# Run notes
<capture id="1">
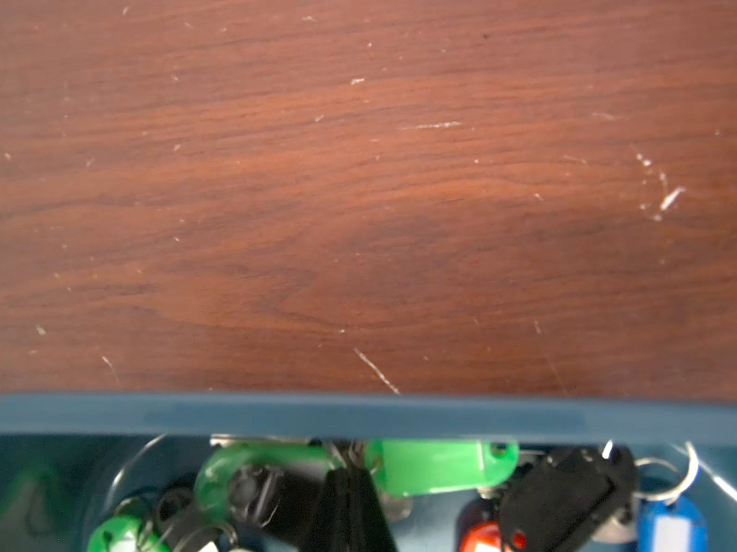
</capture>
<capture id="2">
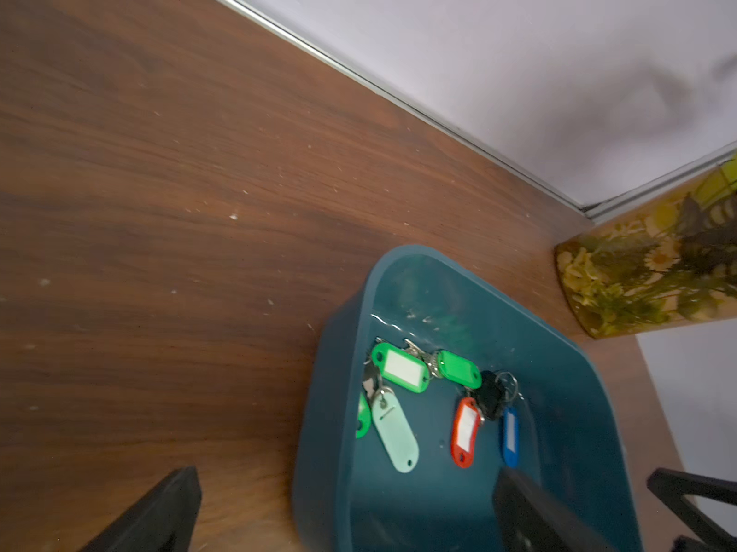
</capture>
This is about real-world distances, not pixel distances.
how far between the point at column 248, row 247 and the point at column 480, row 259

10.0 inches.

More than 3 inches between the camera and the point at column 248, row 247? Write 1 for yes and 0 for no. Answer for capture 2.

1

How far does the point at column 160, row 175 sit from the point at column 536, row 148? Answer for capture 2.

19.7 inches.

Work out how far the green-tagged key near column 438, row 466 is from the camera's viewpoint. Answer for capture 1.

3.7 inches.

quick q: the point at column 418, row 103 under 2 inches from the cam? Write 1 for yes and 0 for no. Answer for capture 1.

0

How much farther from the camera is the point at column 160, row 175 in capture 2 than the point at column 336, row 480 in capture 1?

3.4 inches.

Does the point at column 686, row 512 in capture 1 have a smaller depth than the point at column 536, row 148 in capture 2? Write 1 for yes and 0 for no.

1

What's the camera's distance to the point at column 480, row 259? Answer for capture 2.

13.8 inches.

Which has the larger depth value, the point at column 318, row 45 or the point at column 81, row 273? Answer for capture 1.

The point at column 318, row 45.

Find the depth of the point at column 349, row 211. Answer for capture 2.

10.0 inches.

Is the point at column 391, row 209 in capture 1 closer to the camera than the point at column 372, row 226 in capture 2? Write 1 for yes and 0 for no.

1

